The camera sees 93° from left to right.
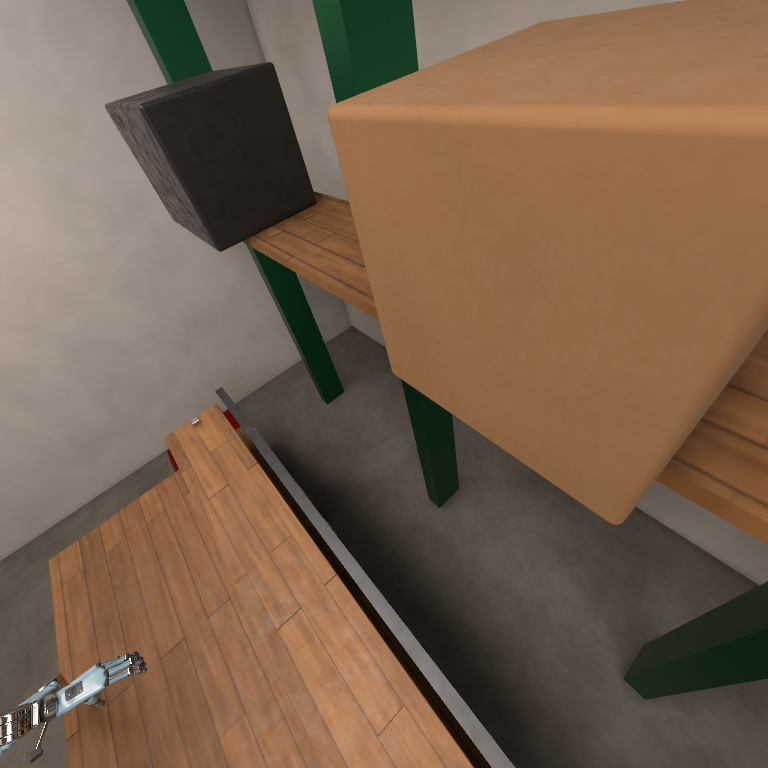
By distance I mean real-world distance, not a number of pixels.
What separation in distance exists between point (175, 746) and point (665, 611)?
224.3 cm

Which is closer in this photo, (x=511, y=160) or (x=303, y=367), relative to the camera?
(x=511, y=160)

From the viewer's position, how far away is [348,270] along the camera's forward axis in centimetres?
107.4

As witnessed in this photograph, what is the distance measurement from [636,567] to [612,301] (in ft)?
7.845

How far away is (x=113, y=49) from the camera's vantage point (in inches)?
78.98

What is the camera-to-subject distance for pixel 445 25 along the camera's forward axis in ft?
4.749

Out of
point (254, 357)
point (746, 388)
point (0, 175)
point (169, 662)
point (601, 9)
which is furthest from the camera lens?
point (254, 357)

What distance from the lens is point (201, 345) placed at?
3097mm

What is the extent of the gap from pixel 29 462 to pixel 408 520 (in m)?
2.800

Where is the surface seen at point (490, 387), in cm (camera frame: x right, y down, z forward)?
(14.5, 0.5, 49.8)

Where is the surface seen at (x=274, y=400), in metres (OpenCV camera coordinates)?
(-1.051, 0.158, 3.511)

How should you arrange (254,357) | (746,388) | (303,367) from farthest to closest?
(303,367) → (254,357) → (746,388)

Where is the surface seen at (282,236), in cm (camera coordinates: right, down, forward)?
(-37.3, -54.1, 134.2)

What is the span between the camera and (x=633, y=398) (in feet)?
1.090

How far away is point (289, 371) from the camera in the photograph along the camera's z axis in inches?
148.01

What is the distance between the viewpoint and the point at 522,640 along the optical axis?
1.916m

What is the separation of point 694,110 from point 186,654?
1.903 m

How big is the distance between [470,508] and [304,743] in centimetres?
156.1

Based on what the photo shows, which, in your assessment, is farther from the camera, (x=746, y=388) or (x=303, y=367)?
(x=303, y=367)

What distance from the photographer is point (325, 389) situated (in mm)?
3229

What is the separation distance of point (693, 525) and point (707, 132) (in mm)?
2505

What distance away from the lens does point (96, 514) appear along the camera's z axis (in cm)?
300.5
